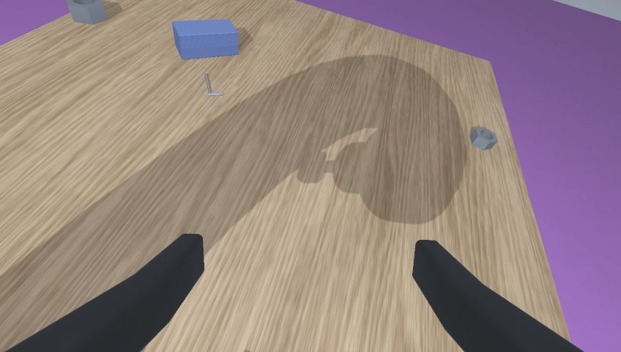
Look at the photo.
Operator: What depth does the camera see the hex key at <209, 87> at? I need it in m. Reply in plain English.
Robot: In this image, the depth of the hex key at <209, 87> is roughly 0.358 m.
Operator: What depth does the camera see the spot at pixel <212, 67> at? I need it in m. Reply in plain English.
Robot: In this image, the depth of the spot at pixel <212, 67> is roughly 0.389 m.
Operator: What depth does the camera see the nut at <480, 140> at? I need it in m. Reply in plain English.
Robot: In this image, the depth of the nut at <480, 140> is roughly 0.380 m.
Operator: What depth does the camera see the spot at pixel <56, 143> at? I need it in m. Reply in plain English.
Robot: In this image, the depth of the spot at pixel <56, 143> is roughly 0.273 m.
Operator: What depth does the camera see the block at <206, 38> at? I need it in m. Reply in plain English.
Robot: In this image, the depth of the block at <206, 38> is roughly 0.381 m.
